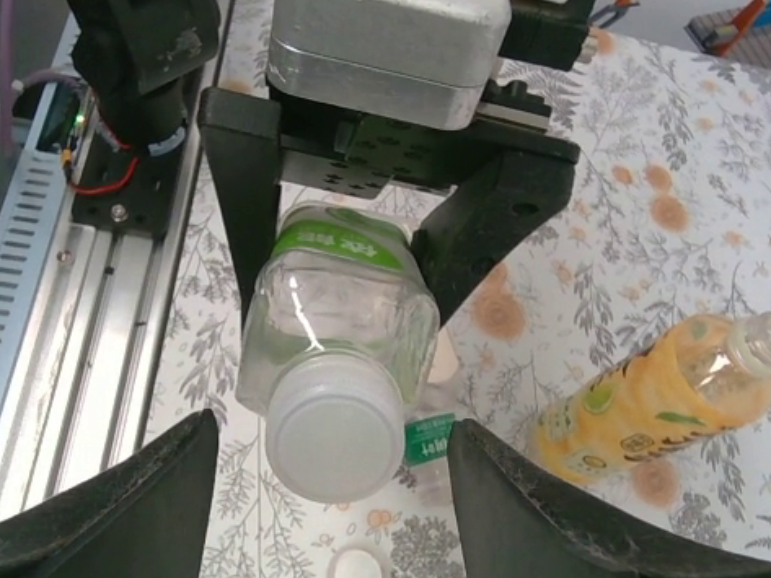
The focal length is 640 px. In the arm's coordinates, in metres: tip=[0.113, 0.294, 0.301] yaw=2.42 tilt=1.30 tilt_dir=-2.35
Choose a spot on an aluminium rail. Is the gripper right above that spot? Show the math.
Aluminium rail: pixel (26, 336)
Spot straight below the gripper: (331, 431)
Offset right in the picture ≈ -0.158 m
Offset up in the picture ≈ 0.143 m
Picture right, in the arm's axes = (cos(yaw), sin(yaw)) = (cos(2.42), sin(2.42)) = (-0.751, 0.661)
Picture up, in the arm's axes = (-sin(yaw), cos(yaw)) = (-0.661, -0.751)
Move = offset right × picture right + offset up × picture up = -0.158 × (-0.751, 0.661) + 0.143 × (-0.661, -0.751) = (0.024, -0.212) m
New position = tip + move = (0.113, 0.294) + (0.024, -0.212) = (0.137, 0.082) m
Length of the move = √(0.024² + (-0.212)²) = 0.213 m
Lined up (within 0.02 m)? 0.213 ≥ 0.02, so no
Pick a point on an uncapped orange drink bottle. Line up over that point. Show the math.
Uncapped orange drink bottle: pixel (662, 388)
Spot straight below the gripper: (331, 431)
Offset right in the picture ≈ 0.202 m
Offset up in the picture ≈ 0.076 m
Picture right, in the arm's axes = (cos(yaw), sin(yaw)) = (cos(2.42), sin(2.42)) = (-0.751, 0.661)
Picture up, in the arm's axes = (-sin(yaw), cos(yaw)) = (-0.661, -0.751)
Move = offset right × picture right + offset up × picture up = 0.202 × (-0.751, 0.661) + 0.076 × (-0.661, -0.751) = (-0.202, 0.076) m
New position = tip + move = (0.113, 0.294) + (-0.202, 0.076) = (-0.089, 0.370) m
Length of the move = √((-0.202)² + 0.076²) = 0.216 m
Lined up before moving (within 0.02 m)? 0.216 ≥ 0.02, so no
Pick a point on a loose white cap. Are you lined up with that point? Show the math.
Loose white cap: pixel (357, 573)
Spot straight below the gripper: (331, 431)
Offset right in the picture ≈ 0.075 m
Offset up in the picture ≈ -0.005 m
Picture right, in the arm's axes = (cos(yaw), sin(yaw)) = (cos(2.42), sin(2.42)) = (-0.751, 0.661)
Picture up, in the arm's axes = (-sin(yaw), cos(yaw)) = (-0.661, -0.751)
Move = offset right × picture right + offset up × picture up = 0.075 × (-0.751, 0.661) + (-0.005) × (-0.661, -0.751) = (-0.053, 0.053) m
New position = tip + move = (0.113, 0.294) + (-0.053, 0.053) = (0.060, 0.347) m
Length of the move = √((-0.053)² + 0.053²) = 0.075 m
Lined up (within 0.02 m)? 0.075 ≥ 0.02, so no
